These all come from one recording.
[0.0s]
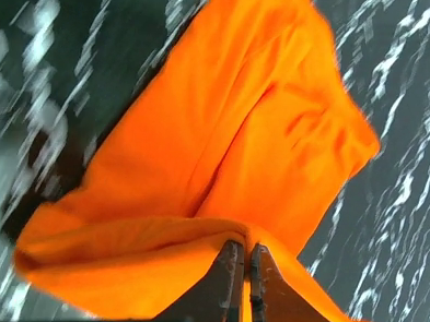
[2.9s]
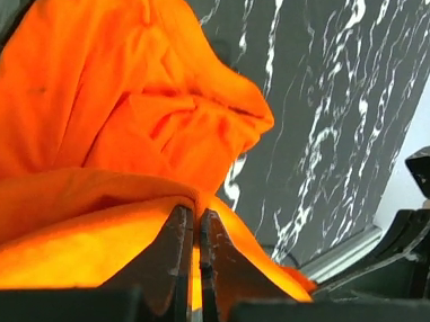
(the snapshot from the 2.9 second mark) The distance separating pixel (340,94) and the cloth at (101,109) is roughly 0.303 metres.
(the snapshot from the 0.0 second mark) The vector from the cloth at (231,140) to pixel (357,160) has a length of 0.143 metres.
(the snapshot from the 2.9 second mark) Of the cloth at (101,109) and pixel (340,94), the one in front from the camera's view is the cloth at (101,109).
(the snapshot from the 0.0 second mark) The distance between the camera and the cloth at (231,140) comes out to 0.300 metres.
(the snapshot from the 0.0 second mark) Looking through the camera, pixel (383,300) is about 0.536 metres away.
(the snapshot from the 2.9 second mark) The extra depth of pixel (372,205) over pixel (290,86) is 0.315 metres.
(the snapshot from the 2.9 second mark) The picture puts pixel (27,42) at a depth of 0.218 metres.
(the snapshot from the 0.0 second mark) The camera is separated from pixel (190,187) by 0.287 metres.
